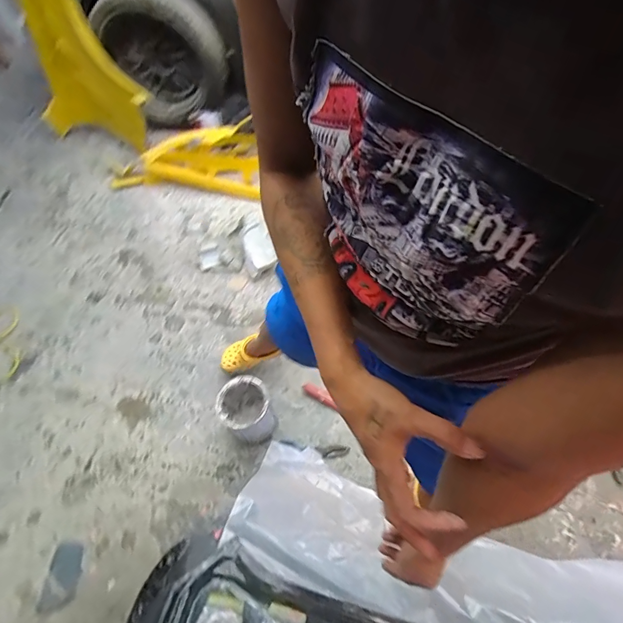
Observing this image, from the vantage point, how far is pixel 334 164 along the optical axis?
23.3 cm

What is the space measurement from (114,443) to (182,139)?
4.959 ft

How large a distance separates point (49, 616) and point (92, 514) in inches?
9.94

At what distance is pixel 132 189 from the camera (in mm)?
1929

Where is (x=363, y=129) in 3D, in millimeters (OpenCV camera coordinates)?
(28, -98, 209)

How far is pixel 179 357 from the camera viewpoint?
4.893ft

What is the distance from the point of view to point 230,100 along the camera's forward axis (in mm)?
2082

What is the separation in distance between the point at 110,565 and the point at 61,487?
0.30 metres

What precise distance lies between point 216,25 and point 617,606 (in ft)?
8.70

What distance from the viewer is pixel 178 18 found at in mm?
2029

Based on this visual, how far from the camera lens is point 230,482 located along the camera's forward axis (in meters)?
1.26

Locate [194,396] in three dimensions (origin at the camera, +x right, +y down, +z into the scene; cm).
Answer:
(-42.5, 31.0, 140.9)

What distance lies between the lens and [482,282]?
21.8 centimetres

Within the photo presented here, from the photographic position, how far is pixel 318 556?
0.94 m

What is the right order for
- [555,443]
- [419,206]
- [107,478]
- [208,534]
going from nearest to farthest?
[419,206] → [555,443] → [208,534] → [107,478]

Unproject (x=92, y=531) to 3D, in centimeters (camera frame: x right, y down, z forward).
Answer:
(-66.1, 66.2, 117.2)

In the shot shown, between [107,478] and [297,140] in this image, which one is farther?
[107,478]

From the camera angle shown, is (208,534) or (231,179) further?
(231,179)

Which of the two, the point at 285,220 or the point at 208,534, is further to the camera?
the point at 208,534

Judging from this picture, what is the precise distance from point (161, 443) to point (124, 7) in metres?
2.08

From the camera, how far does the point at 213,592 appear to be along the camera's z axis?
2.852ft

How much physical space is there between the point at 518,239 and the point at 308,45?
0.15m

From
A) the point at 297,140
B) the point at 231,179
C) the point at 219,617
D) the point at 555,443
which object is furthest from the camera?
the point at 231,179
